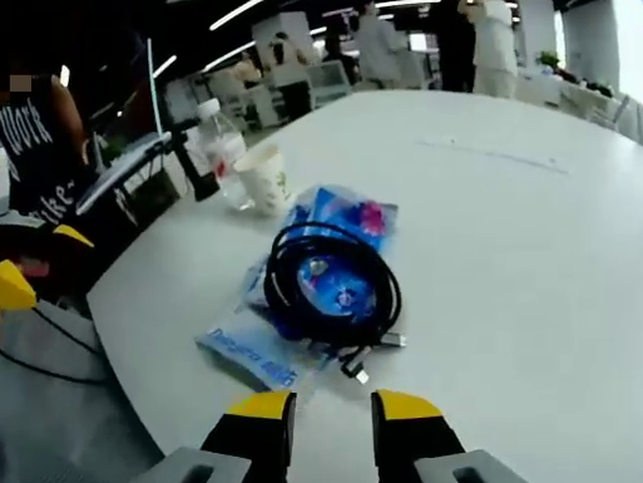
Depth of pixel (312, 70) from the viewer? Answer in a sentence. It's 8 feet away.
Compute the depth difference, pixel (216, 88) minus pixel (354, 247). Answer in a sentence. The gap is 13 feet.
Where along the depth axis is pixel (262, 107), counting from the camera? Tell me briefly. 11 feet, roughly.
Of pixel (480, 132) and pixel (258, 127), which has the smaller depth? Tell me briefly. Pixel (480, 132), it seems.
